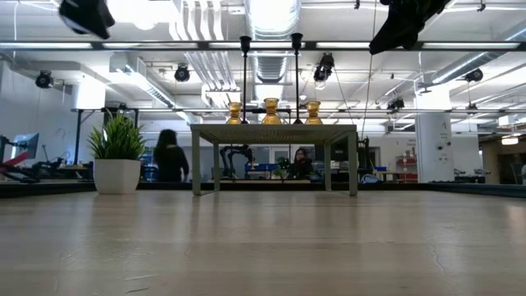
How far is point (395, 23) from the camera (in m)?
0.505
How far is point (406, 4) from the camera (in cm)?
47.4
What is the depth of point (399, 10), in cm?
48.4
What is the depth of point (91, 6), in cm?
36.6
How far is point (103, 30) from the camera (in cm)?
35.2
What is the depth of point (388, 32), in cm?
50.9
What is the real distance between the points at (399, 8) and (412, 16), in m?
0.028
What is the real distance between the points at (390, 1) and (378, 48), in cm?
9.6
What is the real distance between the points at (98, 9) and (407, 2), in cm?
49.0
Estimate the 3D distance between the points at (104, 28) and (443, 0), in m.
0.559
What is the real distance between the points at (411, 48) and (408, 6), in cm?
13.0
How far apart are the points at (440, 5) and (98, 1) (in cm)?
57.4
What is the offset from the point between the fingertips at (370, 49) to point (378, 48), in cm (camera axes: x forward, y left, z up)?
0.7, -2.0, 0.6
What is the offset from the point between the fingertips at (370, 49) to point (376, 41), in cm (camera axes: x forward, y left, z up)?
-2.2, -0.2, 0.8
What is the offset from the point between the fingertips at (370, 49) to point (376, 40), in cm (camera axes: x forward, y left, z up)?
-2.2, -0.2, 1.0
